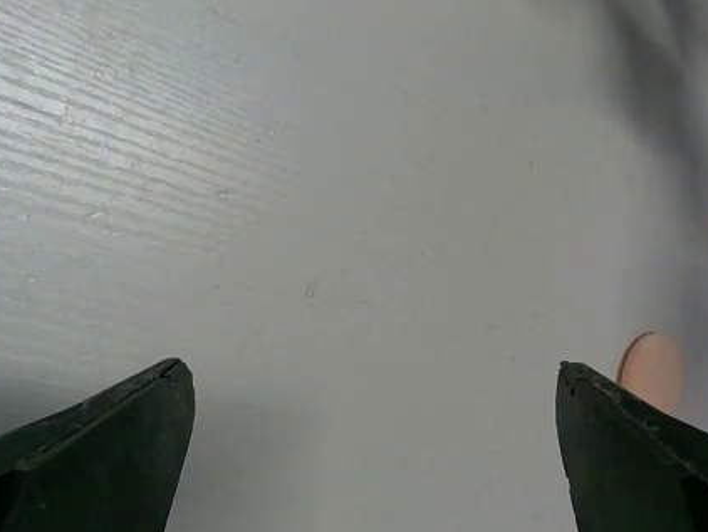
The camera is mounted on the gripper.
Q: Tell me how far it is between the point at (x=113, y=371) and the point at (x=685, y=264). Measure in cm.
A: 36.0 centimetres.
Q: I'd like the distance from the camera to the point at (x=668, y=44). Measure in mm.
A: 391 millimetres.
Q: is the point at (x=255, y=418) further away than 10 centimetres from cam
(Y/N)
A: Y.
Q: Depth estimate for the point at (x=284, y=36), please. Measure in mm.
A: 242 millimetres.
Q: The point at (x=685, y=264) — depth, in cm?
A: 41.8 centimetres.
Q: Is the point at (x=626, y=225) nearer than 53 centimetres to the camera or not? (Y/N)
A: Y.
